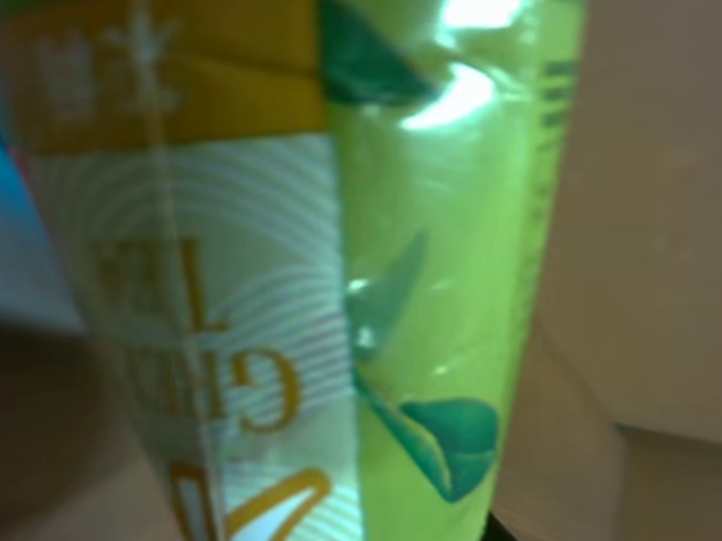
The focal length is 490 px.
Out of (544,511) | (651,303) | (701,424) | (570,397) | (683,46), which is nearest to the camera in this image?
(683,46)

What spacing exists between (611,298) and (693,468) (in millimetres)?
415

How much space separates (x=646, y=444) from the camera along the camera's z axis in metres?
0.675

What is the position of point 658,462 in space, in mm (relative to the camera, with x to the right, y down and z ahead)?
(402, 259, 661)

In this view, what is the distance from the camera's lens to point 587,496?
0.498m

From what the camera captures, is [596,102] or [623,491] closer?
[596,102]

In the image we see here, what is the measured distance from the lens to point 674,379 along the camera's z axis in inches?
18.97

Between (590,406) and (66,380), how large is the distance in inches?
19.50

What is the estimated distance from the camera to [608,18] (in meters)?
0.191

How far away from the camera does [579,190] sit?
0.929 feet

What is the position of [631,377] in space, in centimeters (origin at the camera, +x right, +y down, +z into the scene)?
(28.4, 11.3, 51.6)

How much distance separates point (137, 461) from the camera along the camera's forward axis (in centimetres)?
15.8

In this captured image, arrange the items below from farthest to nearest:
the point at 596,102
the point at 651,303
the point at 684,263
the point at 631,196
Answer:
the point at 651,303
the point at 684,263
the point at 631,196
the point at 596,102

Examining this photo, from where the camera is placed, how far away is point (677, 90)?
0.682 ft

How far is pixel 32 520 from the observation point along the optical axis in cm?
13.6

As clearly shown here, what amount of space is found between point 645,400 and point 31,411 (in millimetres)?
608

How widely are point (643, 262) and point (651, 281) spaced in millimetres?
26

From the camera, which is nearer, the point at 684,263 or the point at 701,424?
the point at 684,263

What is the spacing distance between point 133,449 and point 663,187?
0.902 ft

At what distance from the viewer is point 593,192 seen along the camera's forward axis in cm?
28.0

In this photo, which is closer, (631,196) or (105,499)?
(105,499)

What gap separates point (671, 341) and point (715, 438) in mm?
286

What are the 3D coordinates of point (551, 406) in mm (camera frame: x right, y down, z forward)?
(162, 116, 420)
